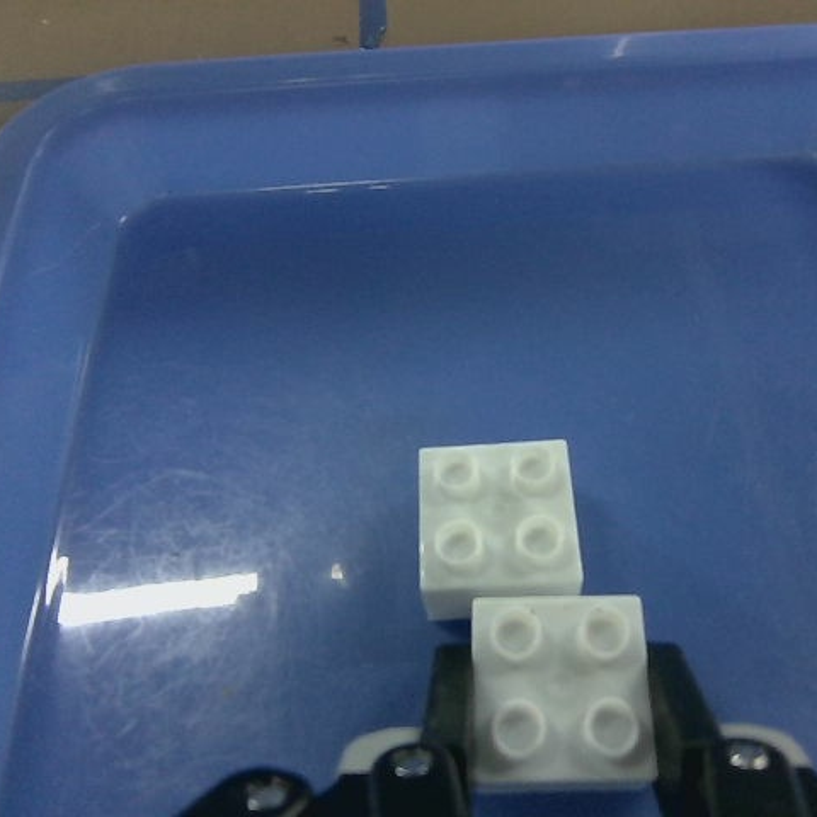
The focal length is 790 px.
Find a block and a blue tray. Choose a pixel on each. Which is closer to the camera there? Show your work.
Block: pixel (497, 502), depth ~ 16.1 cm
Blue tray: pixel (731, 262), depth ~ 22.3 cm
Depths: 16.1 < 22.3
Closer to the camera: block
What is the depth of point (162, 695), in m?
0.163
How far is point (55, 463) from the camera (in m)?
0.190
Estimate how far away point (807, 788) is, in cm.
10.7
